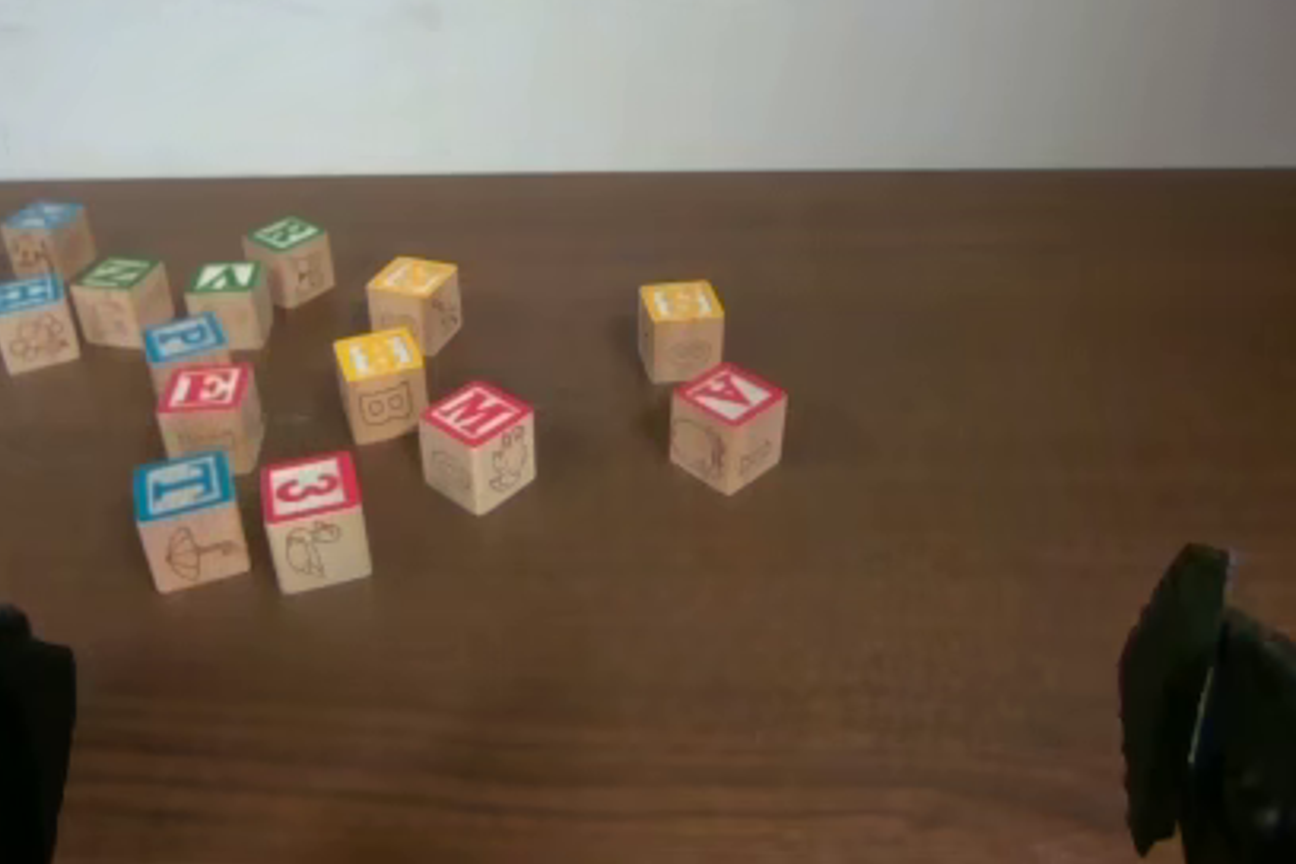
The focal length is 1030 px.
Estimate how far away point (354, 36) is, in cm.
59.1
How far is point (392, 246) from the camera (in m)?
0.55
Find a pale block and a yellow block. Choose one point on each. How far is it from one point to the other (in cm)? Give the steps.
Pale block: at (725, 405), depth ≈ 36.5 cm
Yellow block: at (379, 357), depth ≈ 39.9 cm
Gap in the image plane ≈ 12.9 cm
Depth gap = 39.9 − 36.5 = 3.4 cm
Total distance = √(gap in the image plane² + depth gap²) = √(12.9² + 3.4²) = 13.3 cm
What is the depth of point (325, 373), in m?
0.45
